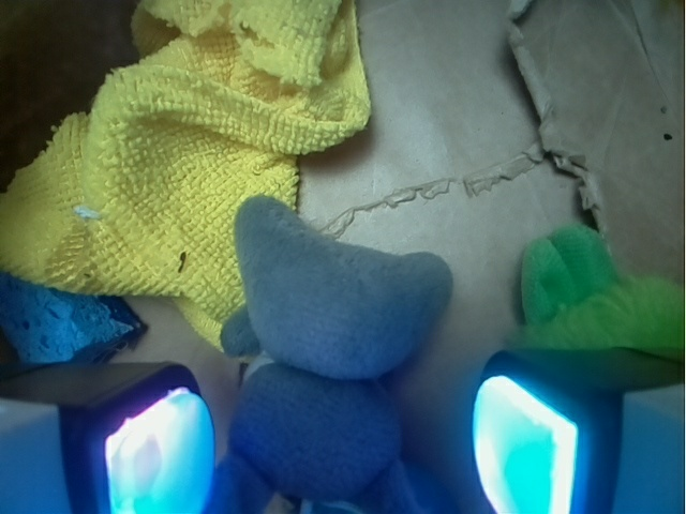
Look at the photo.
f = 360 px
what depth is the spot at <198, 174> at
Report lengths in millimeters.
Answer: Roughly 92 mm from the viewpoint.
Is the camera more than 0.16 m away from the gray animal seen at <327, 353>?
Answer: No
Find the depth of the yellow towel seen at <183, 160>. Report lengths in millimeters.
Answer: Around 90 mm.
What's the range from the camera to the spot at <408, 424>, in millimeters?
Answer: 101 mm from the camera.
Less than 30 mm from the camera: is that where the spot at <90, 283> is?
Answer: No
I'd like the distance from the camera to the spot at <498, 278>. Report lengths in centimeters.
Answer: 10.0 cm from the camera.
